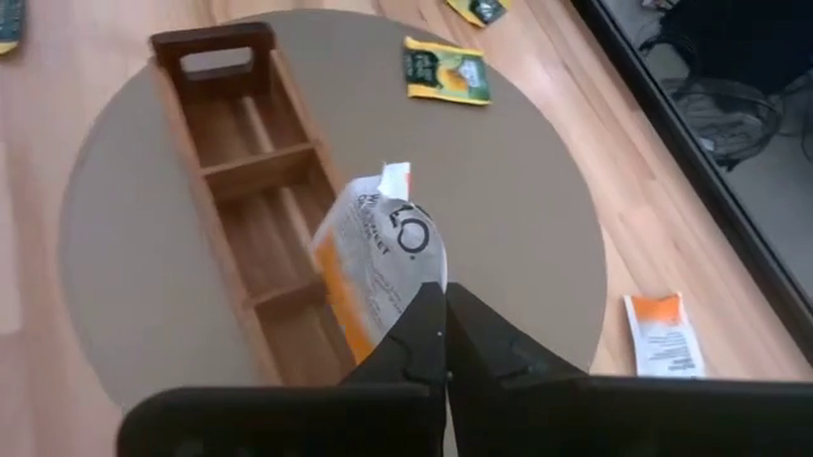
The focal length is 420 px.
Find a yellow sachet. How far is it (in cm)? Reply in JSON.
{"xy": [445, 69], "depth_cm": 36.7}
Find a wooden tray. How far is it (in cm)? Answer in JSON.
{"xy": [261, 226], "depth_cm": 26.0}
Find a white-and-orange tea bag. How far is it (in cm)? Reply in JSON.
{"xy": [665, 338], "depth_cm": 32.0}
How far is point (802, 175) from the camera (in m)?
1.81
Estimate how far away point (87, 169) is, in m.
0.25
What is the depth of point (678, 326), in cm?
32.9
